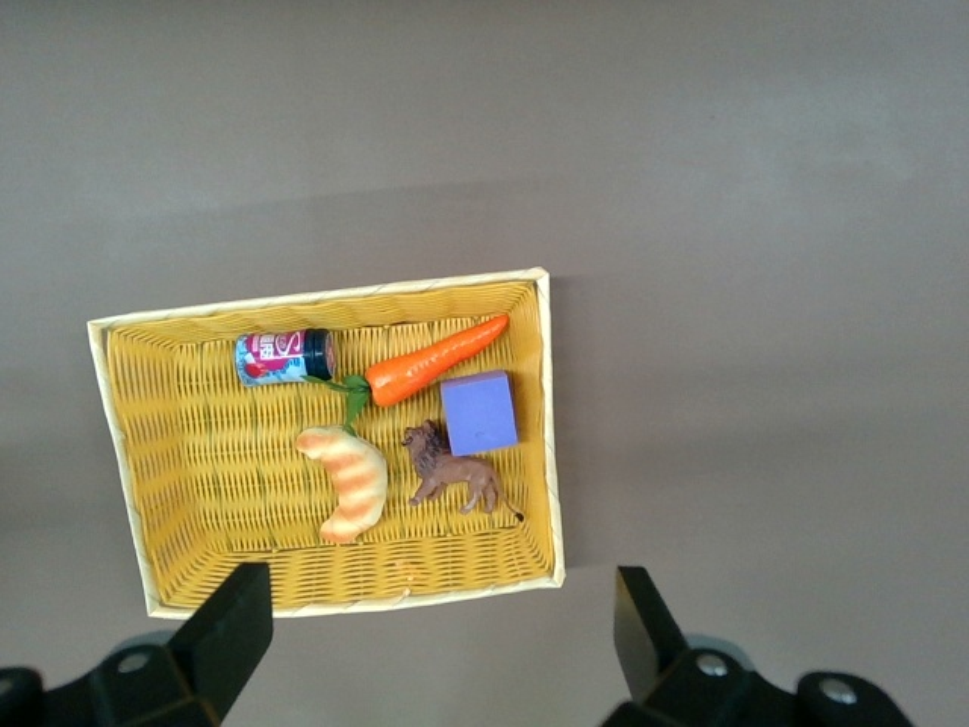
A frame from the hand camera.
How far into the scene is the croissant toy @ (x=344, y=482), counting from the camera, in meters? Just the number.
0.541
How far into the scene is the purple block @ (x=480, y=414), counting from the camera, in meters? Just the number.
0.513
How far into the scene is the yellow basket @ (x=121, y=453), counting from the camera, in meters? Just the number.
0.506
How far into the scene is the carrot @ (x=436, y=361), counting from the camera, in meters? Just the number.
0.534
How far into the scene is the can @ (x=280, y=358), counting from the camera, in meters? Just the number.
0.510
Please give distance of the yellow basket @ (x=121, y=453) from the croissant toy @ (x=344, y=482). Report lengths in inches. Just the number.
7.6
